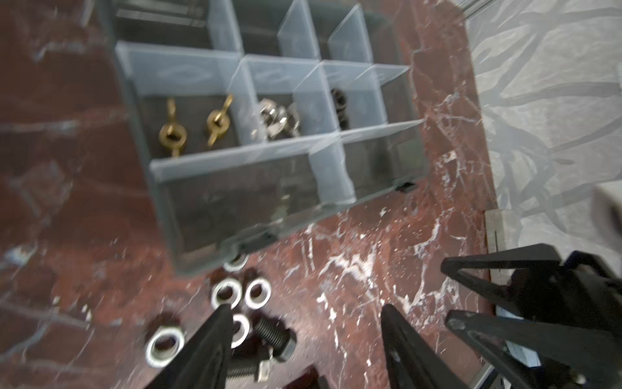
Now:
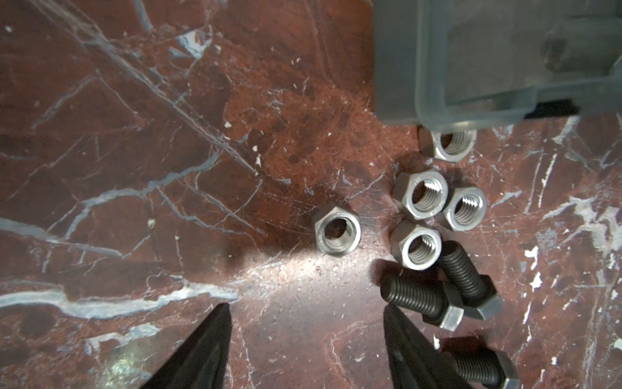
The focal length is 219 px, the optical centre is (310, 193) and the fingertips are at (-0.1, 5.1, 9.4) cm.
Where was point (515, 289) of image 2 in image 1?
[321, 326]
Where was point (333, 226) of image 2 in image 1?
[165, 341]
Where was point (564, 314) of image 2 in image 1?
[359, 327]
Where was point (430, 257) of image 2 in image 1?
[242, 333]
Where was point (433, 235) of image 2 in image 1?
[238, 318]
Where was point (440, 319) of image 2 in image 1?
[258, 374]
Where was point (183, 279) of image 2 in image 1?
out of view
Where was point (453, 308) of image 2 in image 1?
[264, 363]
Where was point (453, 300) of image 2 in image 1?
[263, 357]
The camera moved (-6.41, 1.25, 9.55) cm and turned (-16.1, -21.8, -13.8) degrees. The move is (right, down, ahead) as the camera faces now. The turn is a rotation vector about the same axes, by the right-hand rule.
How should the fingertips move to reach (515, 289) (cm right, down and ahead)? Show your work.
In image 1: (321, 326)
Lens distortion: small
With the camera's turn undone = (321, 326) rotated by (16.1, 21.8, 13.8) degrees = (379, 267)
Shift in x = 379 - 515 = -136 px
Pixels from centre = 379 - 310 = 69 px
Depth = (focal length * move right - pixels from centre * move ahead) / shift = (219 * (-6.41) - 69 * 9.55) / (-136) = (-1403.79 - 658.95) / (-136) = -2062.74 / (-136) = 15.2 cm
Right of the camera ~ 14.4 cm
Down from the camera ~ 6.2 cm
From the fingertips = (right, down, depth) - fingertips = (14.4, 6.2, 15.2) - (-0.1, 5.1, 9.4) = (14.5, 1.1, 5.8) cm
Between the fingers? no
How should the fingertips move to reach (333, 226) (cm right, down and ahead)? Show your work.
In image 1: (165, 341)
Lens distortion: small
With the camera's turn undone = (165, 341) rotated by (16.1, 21.8, 13.8) degrees = (257, 230)
Shift in x = 257 - 333 = -76 px
Pixels from centre = 257 - 310 = -53 px
Depth = (focal length * move right - pixels from centre * move ahead) / shift = (219 * (-6.41) - (-53) * 9.55) / (-76) = (-1403.79 - (-506.15)) / (-76) = -897.64 / (-76) = 11.8 cm
Right of the camera ~ 1.3 cm
Down from the camera ~ 1.6 cm
From the fingertips = (right, down, depth) - fingertips = (1.3, 1.6, 11.8) - (-0.1, 5.1, 9.4) = (1.4, -3.5, 2.4) cm
Between the fingers? no
